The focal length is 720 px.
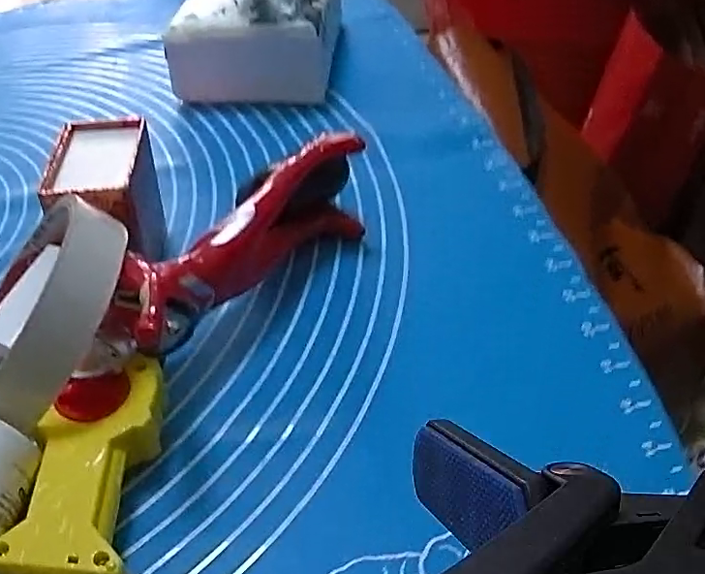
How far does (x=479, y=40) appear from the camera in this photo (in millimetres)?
705

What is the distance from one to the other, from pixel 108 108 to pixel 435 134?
0.196 meters

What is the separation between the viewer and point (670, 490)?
0.732 feet

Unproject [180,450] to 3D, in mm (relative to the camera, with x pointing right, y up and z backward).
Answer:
(-56, -55, -234)

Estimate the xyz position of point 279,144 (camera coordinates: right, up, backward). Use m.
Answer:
(-0.037, 0.074, -0.374)

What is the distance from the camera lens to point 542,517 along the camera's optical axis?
8.4 cm

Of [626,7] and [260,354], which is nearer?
[260,354]

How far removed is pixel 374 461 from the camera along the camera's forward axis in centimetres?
23.4

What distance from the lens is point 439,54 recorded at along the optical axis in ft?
2.322

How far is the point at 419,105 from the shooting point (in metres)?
0.405

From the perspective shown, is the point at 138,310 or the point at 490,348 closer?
the point at 138,310

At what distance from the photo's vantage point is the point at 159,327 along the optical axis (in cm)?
22.3

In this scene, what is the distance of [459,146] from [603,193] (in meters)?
0.401

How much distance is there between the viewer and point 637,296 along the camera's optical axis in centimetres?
66.4

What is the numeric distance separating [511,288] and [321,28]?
0.619 feet

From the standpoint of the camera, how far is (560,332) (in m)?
0.277

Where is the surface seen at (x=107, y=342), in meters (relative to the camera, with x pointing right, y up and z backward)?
(-0.076, -0.018, -0.217)

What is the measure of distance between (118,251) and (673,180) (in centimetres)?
75.6

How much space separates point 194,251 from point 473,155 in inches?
6.93

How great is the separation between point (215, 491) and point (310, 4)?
281mm

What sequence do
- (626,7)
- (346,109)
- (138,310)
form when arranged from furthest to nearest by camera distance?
(626,7) > (346,109) > (138,310)

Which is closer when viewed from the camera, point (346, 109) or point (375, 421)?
point (375, 421)

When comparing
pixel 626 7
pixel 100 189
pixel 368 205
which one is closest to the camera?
pixel 100 189
